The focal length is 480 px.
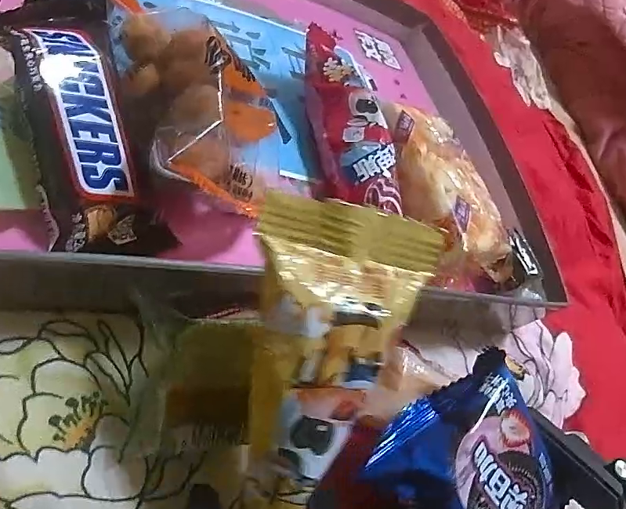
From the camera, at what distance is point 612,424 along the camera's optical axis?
27.5 centimetres

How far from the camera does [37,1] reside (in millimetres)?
105

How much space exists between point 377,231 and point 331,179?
9.2cm

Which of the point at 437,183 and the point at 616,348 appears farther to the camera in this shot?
the point at 616,348

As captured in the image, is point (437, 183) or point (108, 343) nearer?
point (108, 343)

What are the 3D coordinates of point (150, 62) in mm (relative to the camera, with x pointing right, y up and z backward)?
(-45, 59, -129)

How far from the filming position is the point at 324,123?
0.19 metres

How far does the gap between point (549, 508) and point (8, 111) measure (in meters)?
0.21

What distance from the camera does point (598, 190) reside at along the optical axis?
1.481 ft

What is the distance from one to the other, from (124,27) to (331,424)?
120mm

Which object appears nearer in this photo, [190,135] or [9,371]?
[9,371]

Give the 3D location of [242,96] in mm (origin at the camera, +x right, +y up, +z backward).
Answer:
(-19, 47, -137)

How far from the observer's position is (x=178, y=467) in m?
0.11

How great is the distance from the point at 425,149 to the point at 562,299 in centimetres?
10.2

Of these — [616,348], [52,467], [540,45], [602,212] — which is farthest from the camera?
[540,45]

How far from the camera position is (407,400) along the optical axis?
152 millimetres

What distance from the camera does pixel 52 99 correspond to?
0.347ft

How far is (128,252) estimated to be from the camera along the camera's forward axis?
128 mm

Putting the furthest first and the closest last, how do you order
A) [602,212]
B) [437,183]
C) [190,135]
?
[602,212] → [437,183] → [190,135]

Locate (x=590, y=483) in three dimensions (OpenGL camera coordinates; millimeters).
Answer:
(100, -72, -136)

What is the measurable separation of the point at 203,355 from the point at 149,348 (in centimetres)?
2.7

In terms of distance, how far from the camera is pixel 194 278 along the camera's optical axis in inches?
4.32

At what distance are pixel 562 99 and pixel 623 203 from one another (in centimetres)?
18.7
